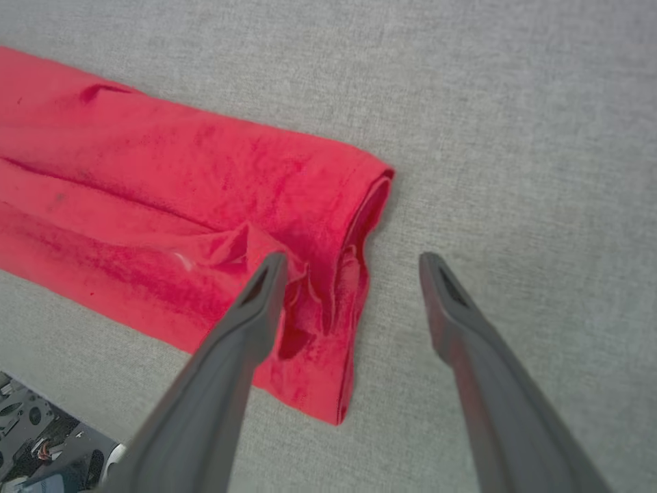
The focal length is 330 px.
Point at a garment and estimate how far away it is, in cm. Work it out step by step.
Location: (138, 199)
Endpoints: (103, 314), (164, 100)
Span in the image = √((164 - 103)² + (314 - 100)²) = 223 px
Physical span ≈ 12.5 cm
Depth = focal length · physical span / span in the image = 330 · 12.5 / 223 = 18.5 cm
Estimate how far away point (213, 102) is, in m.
0.179
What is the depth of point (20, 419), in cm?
41.6
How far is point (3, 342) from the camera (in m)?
0.220
